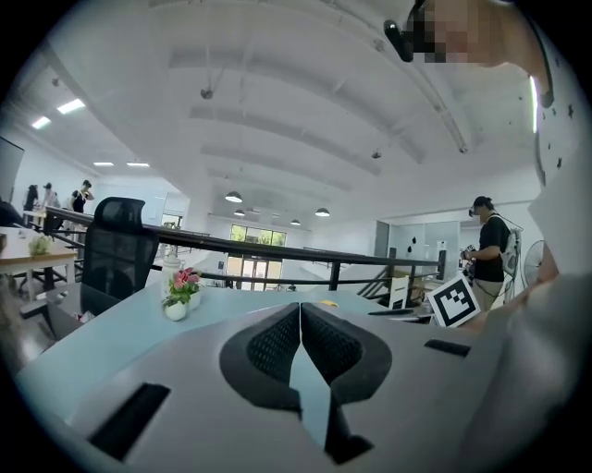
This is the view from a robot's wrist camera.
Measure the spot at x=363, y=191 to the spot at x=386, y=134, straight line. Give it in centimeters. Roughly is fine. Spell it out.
Two hundred seventy-eight centimetres.
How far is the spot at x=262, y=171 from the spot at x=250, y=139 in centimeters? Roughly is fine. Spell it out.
One hundred thirty-seven centimetres.
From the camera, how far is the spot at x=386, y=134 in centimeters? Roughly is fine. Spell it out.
Two hundred twenty centimetres.
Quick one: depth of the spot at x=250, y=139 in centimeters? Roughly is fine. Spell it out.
Three hundred twenty-one centimetres.
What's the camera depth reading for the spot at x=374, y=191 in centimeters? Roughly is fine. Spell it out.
Four hundred forty-eight centimetres.
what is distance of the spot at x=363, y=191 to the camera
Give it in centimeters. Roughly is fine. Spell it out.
Four hundred eighty-five centimetres.
